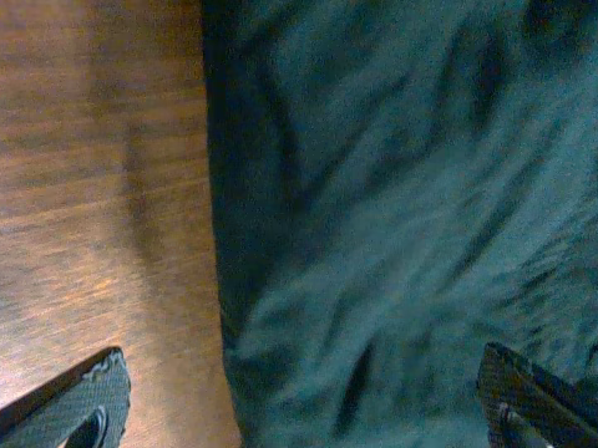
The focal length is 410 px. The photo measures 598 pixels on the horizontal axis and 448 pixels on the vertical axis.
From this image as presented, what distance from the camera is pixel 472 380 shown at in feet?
0.70

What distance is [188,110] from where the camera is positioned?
0.11m

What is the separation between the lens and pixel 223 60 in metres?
0.11

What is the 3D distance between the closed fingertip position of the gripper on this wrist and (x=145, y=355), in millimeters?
59

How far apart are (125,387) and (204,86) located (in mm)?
79

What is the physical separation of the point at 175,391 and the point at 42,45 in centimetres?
10.9

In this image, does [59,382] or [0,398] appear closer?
[59,382]

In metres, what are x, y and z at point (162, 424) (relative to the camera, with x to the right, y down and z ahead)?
(-0.047, 0.069, 0.139)

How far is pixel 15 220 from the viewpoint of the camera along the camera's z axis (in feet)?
0.32

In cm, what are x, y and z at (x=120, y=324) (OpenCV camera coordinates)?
(-5.3, 3.0, 12.0)

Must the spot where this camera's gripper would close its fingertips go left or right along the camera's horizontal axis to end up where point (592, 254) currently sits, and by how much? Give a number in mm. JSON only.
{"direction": "right", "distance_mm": 182}

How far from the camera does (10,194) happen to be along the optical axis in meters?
0.10

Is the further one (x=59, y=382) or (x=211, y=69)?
(x=211, y=69)

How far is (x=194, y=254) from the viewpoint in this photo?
4.90 inches

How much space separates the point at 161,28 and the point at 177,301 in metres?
0.08

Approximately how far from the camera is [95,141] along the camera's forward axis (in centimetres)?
10.1

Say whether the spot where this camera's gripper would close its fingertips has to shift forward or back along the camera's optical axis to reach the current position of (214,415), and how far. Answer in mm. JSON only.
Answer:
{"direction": "forward", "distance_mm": 54}

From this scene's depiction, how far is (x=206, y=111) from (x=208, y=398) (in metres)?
0.10

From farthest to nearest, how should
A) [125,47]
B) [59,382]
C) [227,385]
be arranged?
[227,385]
[125,47]
[59,382]

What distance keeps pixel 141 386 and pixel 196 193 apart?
6.6cm

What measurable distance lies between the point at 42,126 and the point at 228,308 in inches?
2.85

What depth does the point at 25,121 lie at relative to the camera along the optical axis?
93mm

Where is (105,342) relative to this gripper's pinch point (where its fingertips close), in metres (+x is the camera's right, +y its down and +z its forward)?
(-0.058, 0.001, 0.025)

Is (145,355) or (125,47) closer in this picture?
(125,47)

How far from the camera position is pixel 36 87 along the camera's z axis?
92mm

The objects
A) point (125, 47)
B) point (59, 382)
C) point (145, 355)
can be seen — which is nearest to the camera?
point (59, 382)

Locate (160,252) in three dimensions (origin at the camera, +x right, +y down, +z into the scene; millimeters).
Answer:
(-40, 8, 119)
